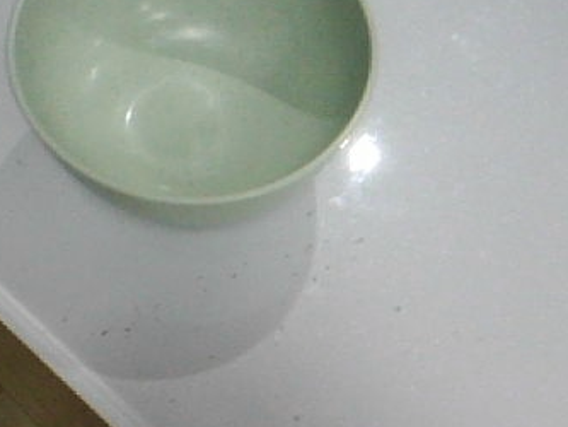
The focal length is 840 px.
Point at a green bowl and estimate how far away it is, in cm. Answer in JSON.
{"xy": [190, 58], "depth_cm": 35.3}
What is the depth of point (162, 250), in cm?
33.8
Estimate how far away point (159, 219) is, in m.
0.310
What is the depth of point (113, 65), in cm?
34.3
